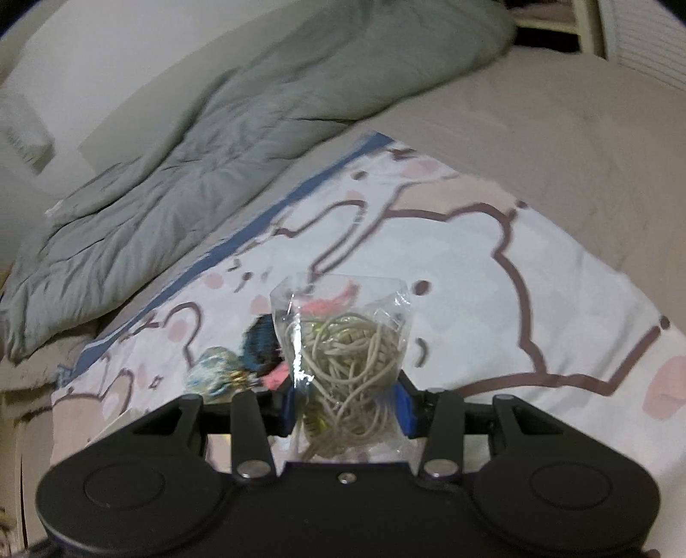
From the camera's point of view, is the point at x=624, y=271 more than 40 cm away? nope
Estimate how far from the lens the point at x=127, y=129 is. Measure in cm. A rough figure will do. Somewhere near 80 cm.
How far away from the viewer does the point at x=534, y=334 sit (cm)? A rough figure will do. 25 cm.
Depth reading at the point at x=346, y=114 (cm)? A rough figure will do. 65 cm or so.
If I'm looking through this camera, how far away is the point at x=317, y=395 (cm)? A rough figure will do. Estimated at 12 cm.
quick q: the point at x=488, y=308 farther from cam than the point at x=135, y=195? nope
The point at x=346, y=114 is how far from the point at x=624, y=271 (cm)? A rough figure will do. Best guess: 64 cm.
